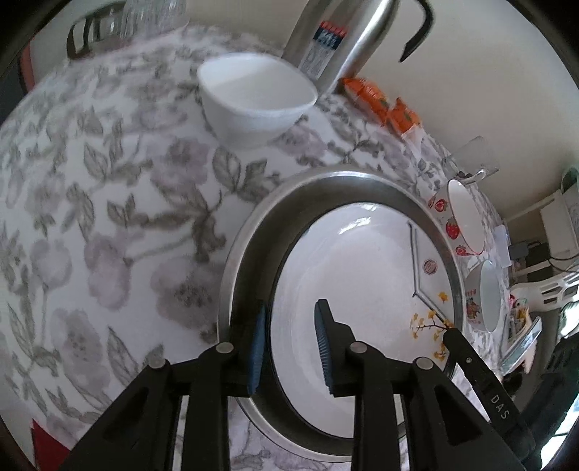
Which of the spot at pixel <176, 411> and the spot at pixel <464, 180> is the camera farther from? I think the spot at pixel <464, 180>.
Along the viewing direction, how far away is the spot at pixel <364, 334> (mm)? Depth: 166 millimetres.
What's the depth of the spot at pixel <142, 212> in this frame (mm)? 156 millimetres.
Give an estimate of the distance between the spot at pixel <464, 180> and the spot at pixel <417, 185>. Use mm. I'd say 161 millimetres.
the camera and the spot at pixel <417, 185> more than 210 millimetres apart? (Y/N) Y
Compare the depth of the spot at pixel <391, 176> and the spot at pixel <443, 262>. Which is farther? The spot at pixel <391, 176>, I'd say.
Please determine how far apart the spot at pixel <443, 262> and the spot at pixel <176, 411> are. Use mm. I get 236 millimetres.
